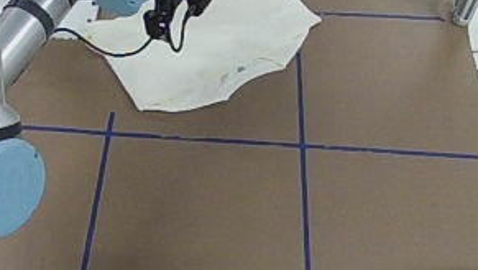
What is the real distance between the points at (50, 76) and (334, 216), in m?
0.678
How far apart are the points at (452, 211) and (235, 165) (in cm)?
42.0
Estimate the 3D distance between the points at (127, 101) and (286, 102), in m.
0.342
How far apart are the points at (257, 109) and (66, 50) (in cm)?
46.0
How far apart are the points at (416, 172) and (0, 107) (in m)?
0.845
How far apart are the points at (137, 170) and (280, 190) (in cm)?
28.3
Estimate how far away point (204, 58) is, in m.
1.361
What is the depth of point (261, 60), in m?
1.364
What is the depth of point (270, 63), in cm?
136.2
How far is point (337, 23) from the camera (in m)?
1.446
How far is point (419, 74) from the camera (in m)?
1.349
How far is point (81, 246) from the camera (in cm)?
110.3
